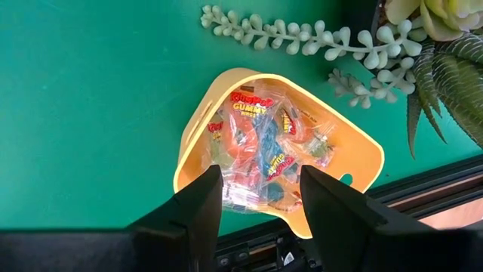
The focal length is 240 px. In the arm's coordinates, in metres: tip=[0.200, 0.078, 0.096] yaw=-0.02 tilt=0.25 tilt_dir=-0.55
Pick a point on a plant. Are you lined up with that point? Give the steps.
Plant: at (451, 16)
Where the gripper would land: (238, 125)
Error right in the picture ≈ 0.108 m
Error up in the picture ≈ 0.063 m
Picture right, in the arm's axes = (cos(yaw), sin(yaw)) = (cos(-0.02), sin(-0.02)) = (1.000, -0.020)
Picture up, in the arm's axes = (-sin(yaw), cos(yaw)) = (0.020, 1.000)
Move = error right * picture right + error up * picture up = 0.108 * (1.000, -0.020) + 0.063 * (0.020, 1.000) = (0.109, 0.061) m
New position = tip + move = (0.200, 0.078) + (0.109, 0.061) = (0.309, 0.139) m
Length of the move = sqrt(0.109^2 + 0.061^2) = 0.125 m
Lined up (within 0.02 m)? 0.125 >= 0.02, so no
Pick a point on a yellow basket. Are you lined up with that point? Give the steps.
Yellow basket: at (358, 159)
Where the gripper would land: (238, 125)
Error right in the picture ≈ 0.106 m
Error up in the picture ≈ -0.048 m
Picture right, in the arm's axes = (cos(yaw), sin(yaw)) = (cos(-0.02), sin(-0.02)) = (1.000, -0.020)
Picture up, in the arm's axes = (-sin(yaw), cos(yaw)) = (0.020, 1.000)
Move = error right * picture right + error up * picture up = 0.106 * (1.000, -0.020) + (-0.048) * (0.020, 1.000) = (0.105, -0.050) m
New position = tip + move = (0.200, 0.078) + (0.105, -0.050) = (0.305, 0.028) m
Length of the move = sqrt(0.105^2 + (-0.050)^2) = 0.116 m
Lined up (within 0.02 m)? 0.116 >= 0.02, so no
